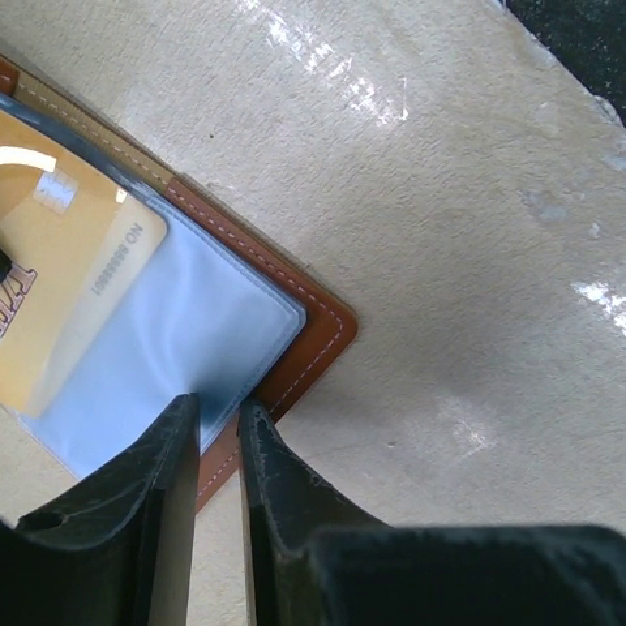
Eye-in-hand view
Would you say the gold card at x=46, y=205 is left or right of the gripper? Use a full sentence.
To line up with the gold card at x=46, y=205, the gripper must shift left.
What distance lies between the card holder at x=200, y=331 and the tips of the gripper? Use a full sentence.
The card holder at x=200, y=331 is located 22 millimetres from the end effector's fingertips.
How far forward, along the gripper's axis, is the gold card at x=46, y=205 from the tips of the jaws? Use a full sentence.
Projected onto the approach axis, the distance from the fingertips to the gold card at x=46, y=205 comes to 32 millimetres.
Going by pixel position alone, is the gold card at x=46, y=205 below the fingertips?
No.
